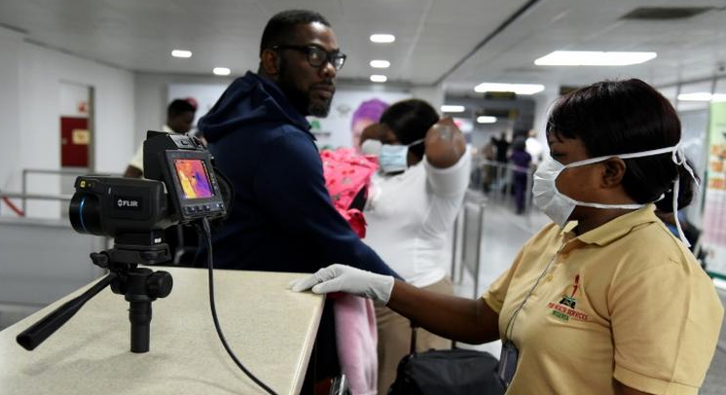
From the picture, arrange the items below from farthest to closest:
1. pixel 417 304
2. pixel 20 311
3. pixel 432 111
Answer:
1. pixel 20 311
2. pixel 432 111
3. pixel 417 304

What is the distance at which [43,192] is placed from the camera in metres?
7.77

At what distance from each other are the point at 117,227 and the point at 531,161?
40.2ft

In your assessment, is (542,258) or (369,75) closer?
(542,258)

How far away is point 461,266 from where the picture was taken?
19.3 ft

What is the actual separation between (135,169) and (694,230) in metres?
5.00

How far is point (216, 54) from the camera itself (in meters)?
8.25

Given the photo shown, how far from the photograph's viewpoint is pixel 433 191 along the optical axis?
2.30 meters

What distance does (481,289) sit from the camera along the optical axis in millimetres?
5645

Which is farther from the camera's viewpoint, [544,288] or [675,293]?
[544,288]

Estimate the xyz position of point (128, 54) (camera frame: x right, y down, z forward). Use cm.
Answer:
(-374, -228, 861)

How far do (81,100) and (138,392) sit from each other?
497 inches

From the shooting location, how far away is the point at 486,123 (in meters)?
21.2

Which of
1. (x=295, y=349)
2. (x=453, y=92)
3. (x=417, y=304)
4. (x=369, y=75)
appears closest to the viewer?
(x=295, y=349)

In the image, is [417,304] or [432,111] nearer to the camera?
[417,304]

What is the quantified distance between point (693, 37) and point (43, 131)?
8333 mm

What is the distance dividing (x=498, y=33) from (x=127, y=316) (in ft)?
18.8

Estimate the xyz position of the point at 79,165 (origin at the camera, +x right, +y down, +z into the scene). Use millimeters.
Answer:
(-4982, -555, 9469)

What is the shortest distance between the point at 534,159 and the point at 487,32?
767cm

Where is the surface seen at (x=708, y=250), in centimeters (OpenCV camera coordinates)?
(370, 57, 577)

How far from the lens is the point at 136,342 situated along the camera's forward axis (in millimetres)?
851

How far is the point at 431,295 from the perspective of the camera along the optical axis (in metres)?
1.56

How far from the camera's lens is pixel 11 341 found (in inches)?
34.0
